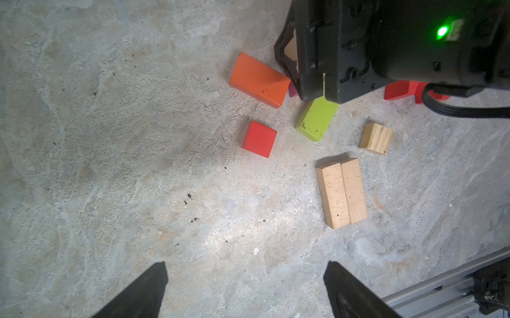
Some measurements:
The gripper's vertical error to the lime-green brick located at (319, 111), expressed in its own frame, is 2 in up.
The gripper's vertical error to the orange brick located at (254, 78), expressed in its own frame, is 3 in up.
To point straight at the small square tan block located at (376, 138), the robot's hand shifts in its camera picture up.
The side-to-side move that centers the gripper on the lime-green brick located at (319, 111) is 3 in to the right.
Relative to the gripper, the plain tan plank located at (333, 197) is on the right.
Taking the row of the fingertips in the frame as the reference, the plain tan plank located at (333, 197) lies above it.
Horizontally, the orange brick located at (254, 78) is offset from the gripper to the right.
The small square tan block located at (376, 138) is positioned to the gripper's right.
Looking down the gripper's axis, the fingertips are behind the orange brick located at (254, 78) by 6 in.
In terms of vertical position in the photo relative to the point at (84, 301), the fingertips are further up.
